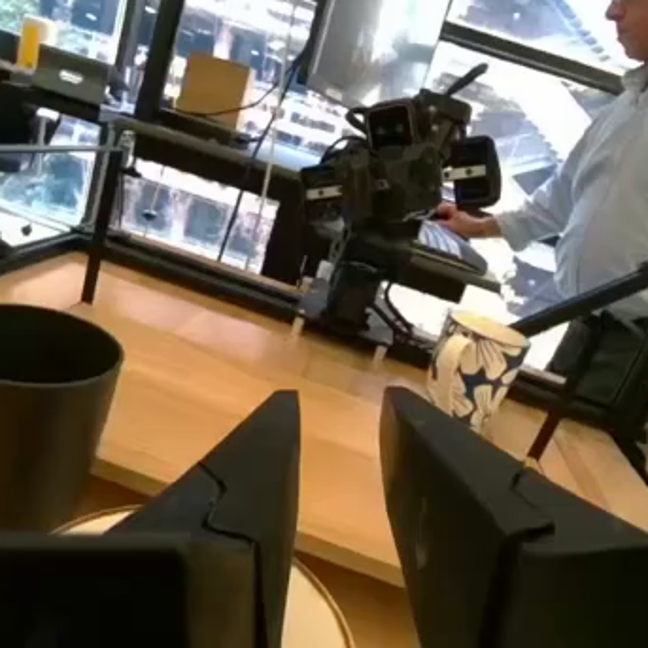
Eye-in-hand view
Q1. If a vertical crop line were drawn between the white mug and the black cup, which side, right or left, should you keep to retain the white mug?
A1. right

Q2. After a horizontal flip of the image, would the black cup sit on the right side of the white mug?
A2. yes

